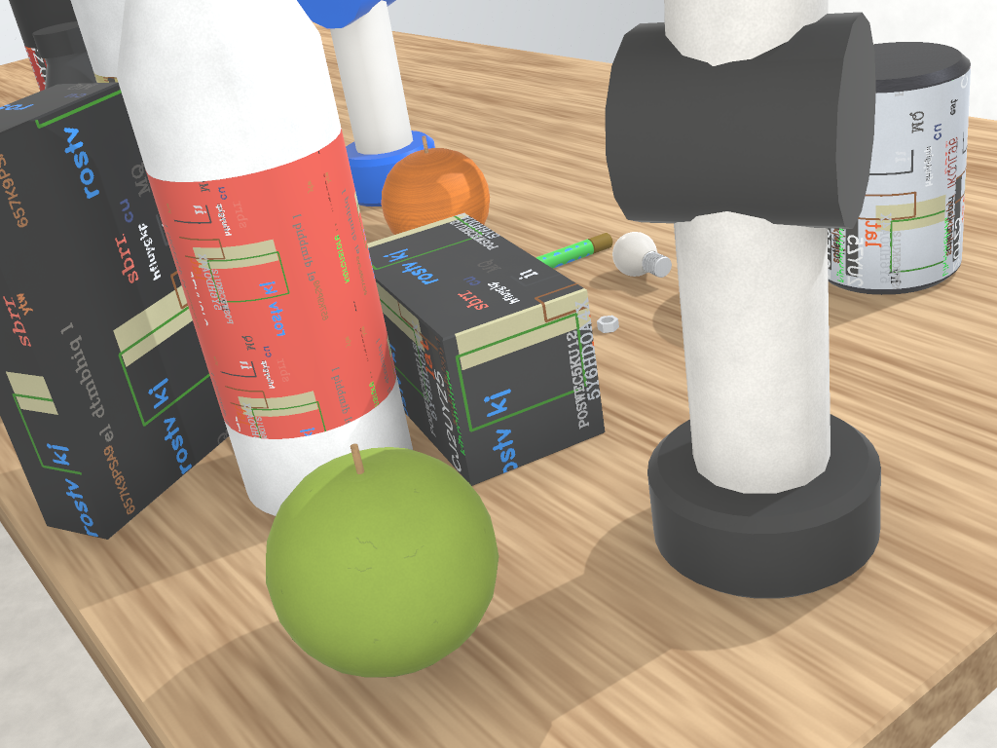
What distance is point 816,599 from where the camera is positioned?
0.387 m

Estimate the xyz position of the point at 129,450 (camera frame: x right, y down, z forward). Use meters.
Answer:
(-0.160, 0.033, 0.491)

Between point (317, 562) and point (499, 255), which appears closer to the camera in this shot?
point (317, 562)

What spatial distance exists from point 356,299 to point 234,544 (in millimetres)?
115

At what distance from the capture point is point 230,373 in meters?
0.450

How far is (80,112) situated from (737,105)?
27.0 cm

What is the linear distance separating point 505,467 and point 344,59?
40.1cm

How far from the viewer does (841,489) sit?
0.381 meters

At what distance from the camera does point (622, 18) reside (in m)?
3.948

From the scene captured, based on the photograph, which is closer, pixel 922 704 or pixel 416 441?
pixel 922 704

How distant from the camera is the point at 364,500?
35.5 cm

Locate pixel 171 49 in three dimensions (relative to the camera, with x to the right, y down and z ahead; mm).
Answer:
(-112, -111, 388)

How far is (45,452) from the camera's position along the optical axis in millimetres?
473

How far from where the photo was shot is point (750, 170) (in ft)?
1.058

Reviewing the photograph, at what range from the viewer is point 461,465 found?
480mm

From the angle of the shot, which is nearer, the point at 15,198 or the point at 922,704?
the point at 922,704

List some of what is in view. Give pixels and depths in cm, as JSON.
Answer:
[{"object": "nut", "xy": [608, 323], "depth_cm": 58.1}, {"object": "box", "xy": [92, 317], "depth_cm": 46.6}]

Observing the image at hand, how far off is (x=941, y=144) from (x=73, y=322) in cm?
39.8
